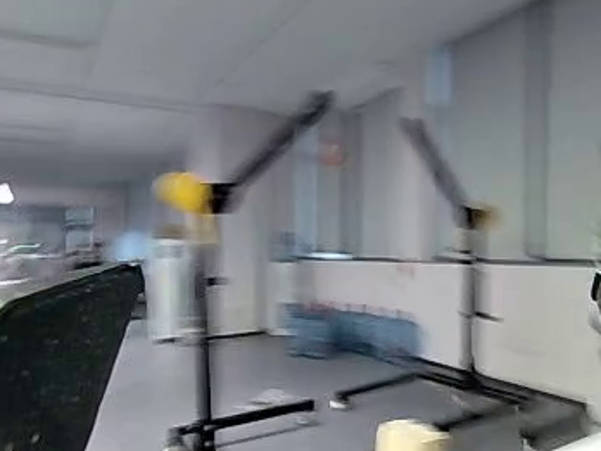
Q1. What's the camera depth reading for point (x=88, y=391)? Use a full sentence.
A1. From the viewpoint of this photo, point (x=88, y=391) is 8.5 cm away.

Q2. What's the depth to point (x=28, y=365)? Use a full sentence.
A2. Measured from the camera, point (x=28, y=365) is 7.1 cm away.

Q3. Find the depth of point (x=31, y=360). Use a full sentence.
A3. From where the picture was taken, point (x=31, y=360) is about 7.1 cm away.

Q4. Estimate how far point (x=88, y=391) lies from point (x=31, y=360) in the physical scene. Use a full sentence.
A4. Between point (x=31, y=360) and point (x=88, y=391), the distance is 1.6 cm.

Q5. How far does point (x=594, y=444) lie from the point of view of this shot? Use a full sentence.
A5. From where the picture was taken, point (x=594, y=444) is about 77.4 cm away.

